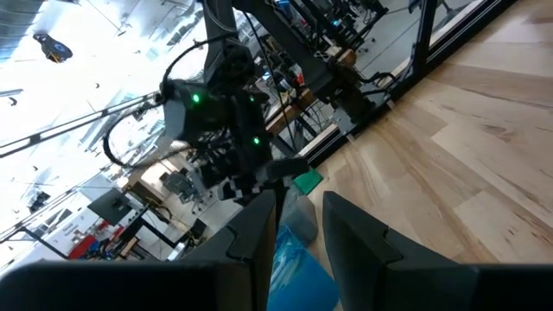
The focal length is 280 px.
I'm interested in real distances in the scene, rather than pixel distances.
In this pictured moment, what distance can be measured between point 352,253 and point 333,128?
26.31 inches

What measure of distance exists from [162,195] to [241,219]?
4.997 metres

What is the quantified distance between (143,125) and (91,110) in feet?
2.591

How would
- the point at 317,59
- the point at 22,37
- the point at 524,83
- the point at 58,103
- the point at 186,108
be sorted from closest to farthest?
the point at 186,108, the point at 524,83, the point at 317,59, the point at 22,37, the point at 58,103

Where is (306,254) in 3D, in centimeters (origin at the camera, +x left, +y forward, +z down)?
(-3.4, 33.9, 11.7)

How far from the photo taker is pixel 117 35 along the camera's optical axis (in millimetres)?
3699

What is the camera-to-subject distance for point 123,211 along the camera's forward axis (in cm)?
380.0

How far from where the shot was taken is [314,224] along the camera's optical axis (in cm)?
46.1

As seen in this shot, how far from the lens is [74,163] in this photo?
4164 mm

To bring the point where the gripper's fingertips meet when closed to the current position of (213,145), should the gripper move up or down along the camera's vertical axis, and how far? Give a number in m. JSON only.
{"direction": "up", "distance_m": 0.035}

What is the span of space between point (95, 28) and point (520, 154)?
4.302 m

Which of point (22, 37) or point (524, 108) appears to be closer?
point (524, 108)

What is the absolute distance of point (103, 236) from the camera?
12.284 ft

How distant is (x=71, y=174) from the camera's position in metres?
4.104

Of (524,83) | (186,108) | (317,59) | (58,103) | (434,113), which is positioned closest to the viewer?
(186,108)

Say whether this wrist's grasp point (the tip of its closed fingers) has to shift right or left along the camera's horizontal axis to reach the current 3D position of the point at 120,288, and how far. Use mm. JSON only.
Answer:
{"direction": "left", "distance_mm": 30}

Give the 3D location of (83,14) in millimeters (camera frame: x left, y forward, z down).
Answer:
(2255, 3195, -1661)

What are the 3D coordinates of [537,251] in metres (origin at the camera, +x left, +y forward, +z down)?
(-0.196, 0.209, 0.071)

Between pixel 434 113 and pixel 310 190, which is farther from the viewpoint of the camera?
pixel 310 190

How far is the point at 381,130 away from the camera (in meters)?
0.557

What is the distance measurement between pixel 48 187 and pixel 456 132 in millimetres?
5012

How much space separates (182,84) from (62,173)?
4813 mm

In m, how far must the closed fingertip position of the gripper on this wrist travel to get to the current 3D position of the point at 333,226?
0.023

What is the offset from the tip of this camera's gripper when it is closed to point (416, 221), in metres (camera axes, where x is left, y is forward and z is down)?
(-0.148, 0.211, 0.054)

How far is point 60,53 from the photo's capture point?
3.144 meters

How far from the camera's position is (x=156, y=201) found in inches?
178.99

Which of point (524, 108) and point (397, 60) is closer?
point (524, 108)
